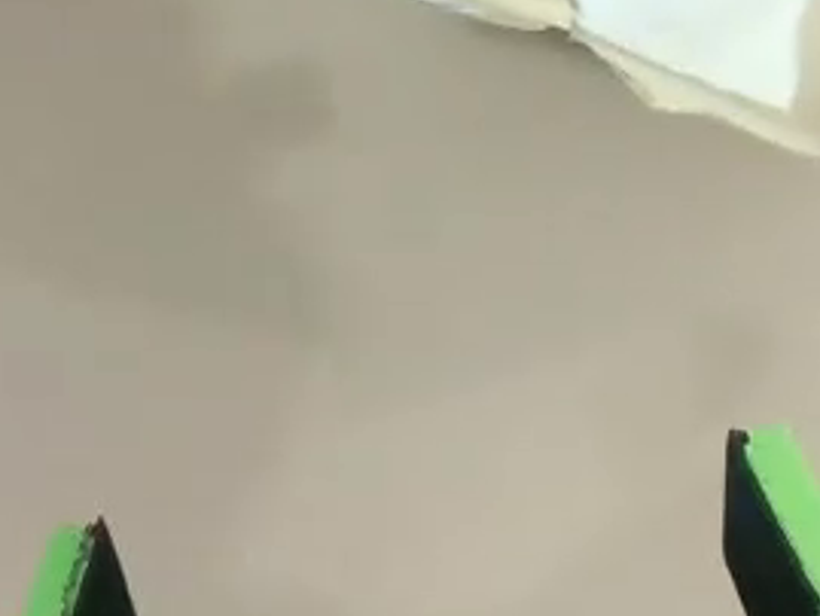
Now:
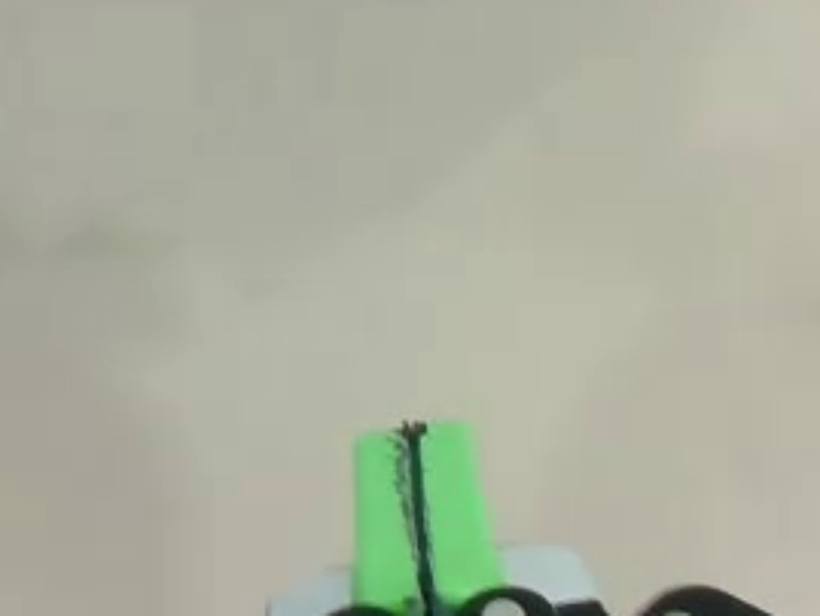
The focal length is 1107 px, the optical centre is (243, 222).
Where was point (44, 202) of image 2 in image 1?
[214, 267]
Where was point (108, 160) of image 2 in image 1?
[278, 254]
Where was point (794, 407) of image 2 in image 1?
out of view
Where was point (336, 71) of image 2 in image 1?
[487, 255]
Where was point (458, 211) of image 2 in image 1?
[533, 398]
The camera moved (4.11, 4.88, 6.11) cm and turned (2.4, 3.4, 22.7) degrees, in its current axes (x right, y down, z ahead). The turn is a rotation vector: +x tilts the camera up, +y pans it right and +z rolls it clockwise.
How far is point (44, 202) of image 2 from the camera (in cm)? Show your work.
In image 1: (214, 267)
Lens distortion: small
With the camera's turn undone = (214, 267) rotated by (-2.4, -3.4, -22.7) degrees = (178, 333)
Parallax in x = 178 - 44 = 134 px
Pixels from centre = 178 - 243 = -65 px
Depth = (focal length * move right - pixels from centre * move ahead) / parallax = (1107 * 4.11 - (-65) * 6.11) / 134 = (4549.77 - (-397.15)) / 134 = 4946.92 / 134 = 36.9 cm
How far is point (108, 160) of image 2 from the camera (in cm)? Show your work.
In image 1: (278, 254)
Lens distortion: small
With the camera's turn undone = (278, 254) rotated by (-2.4, -3.4, -22.7) degrees = (233, 296)
Parallax in y = 296 - 160 = 136 px
Pixels from centre = 296 - 222 = 74 px
Depth = (focal length * move down - pixels from centre * move ahead) / parallax = (1107 * 4.88 - 74 * 6.11) / 136 = (5402.16 - 452.14) / 136 = 4950.02 / 136 = 36.4 cm
